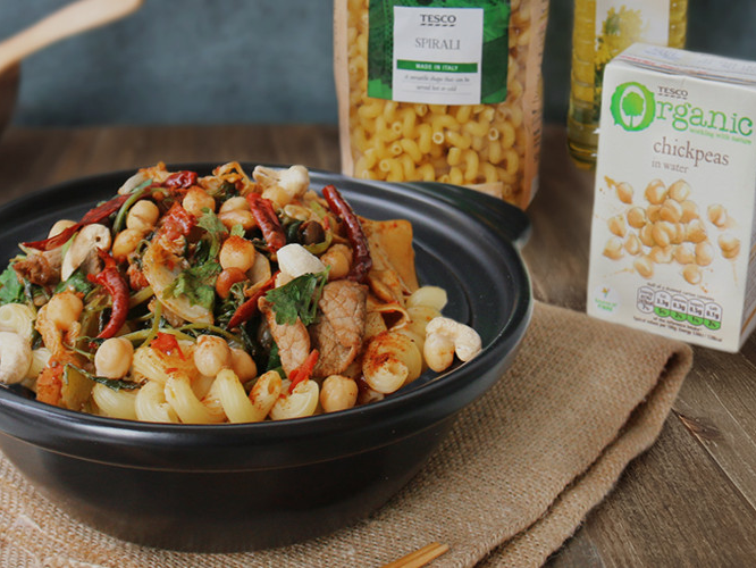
- Depth of the cashew nut at x=6, y=355 from the viewer? In inches, please.
- ~22.6 in
- please estimate depth for the black ceramic bowl at x=208, y=459
In inches, please.
- ~19.9 in
